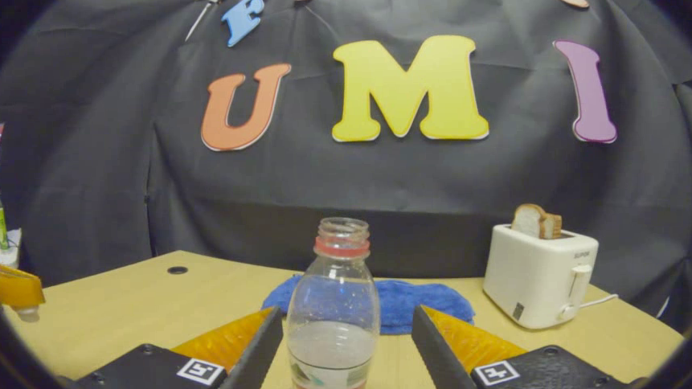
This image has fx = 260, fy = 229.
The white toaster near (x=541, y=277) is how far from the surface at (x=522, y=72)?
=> Just about 50.1cm.
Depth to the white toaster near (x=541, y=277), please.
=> 27.4cm or so.
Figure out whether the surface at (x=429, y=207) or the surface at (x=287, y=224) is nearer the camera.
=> Looks like the surface at (x=429, y=207).
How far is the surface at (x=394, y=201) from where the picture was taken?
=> The surface at (x=394, y=201) sits about 56.4cm away.
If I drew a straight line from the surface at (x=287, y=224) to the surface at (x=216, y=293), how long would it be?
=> I get 29.0cm.
